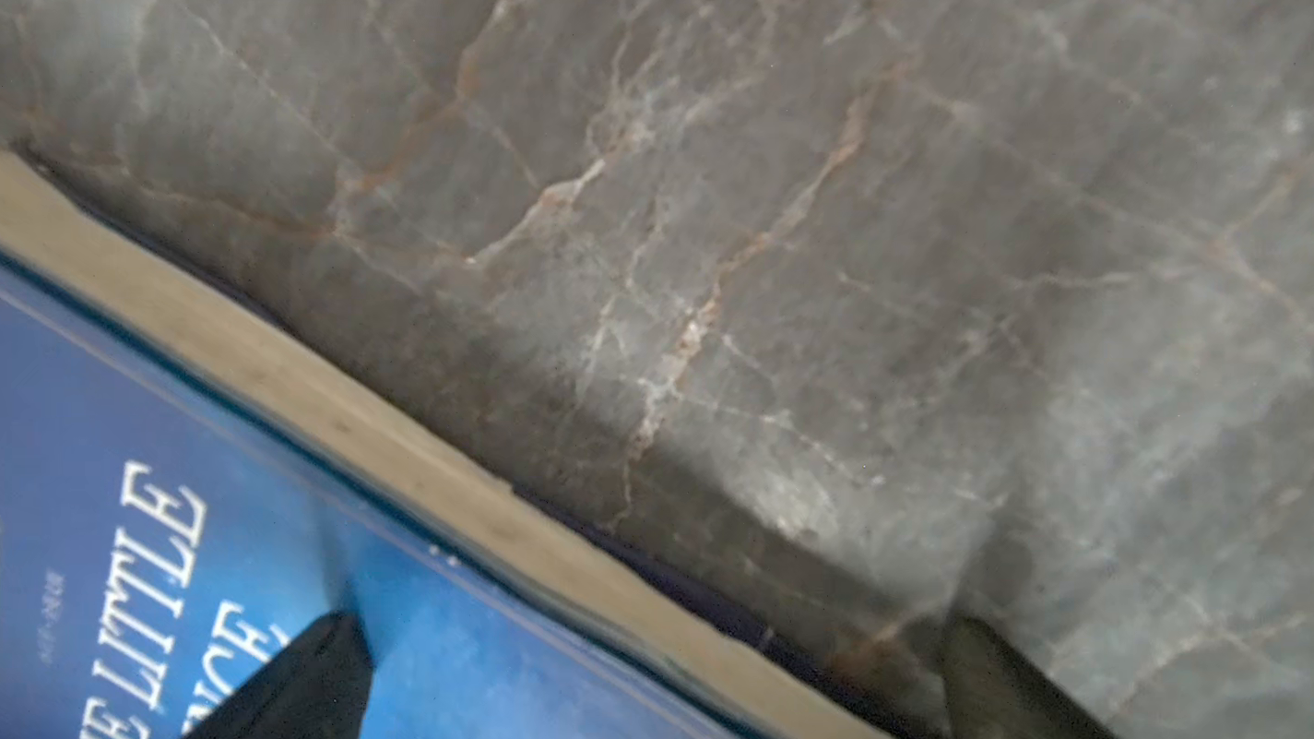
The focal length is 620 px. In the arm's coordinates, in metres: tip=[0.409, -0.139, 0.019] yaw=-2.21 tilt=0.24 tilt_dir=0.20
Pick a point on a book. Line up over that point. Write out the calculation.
Book: pixel (147, 489)
Spot straight below the gripper: (647, 645)
Offset right in the picture ≈ -0.073 m
Offset up in the picture ≈ 0.023 m
Picture right, in the arm's axes = (cos(yaw), sin(yaw)) = (cos(-2.21), sin(-2.21)) = (-0.597, -0.803)
Picture up, in the arm's axes = (-sin(yaw), cos(yaw)) = (0.803, -0.597)
Move = offset right × picture right + offset up × picture up = -0.073 × (-0.597, -0.803) + 0.023 × (0.803, -0.597) = (0.062, 0.045) m
Goal = tip + move = (0.409, -0.139) + (0.062, 0.045) = (0.471, -0.094) m
Distance to move = √(0.062² + 0.045²) = 0.077 m
Already lined up (within 0.02 m)? 0.077 ≥ 0.02, so no
